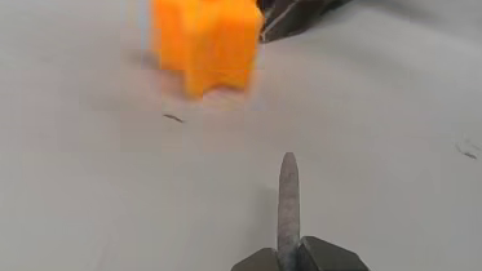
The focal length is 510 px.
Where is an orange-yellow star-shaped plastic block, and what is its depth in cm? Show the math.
Position in the image: (208, 17)
Edge pixels: (153, 25), (260, 25)
Apparent span = 260 - 153 = 107 px
Actual span ≈ 3.3 cm
Depth = focal length * actual span / apparent span = 510 * 3.3 / 107 = 15.7 cm
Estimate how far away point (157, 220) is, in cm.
13.7
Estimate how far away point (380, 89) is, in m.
0.180
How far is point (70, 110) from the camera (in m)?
0.154
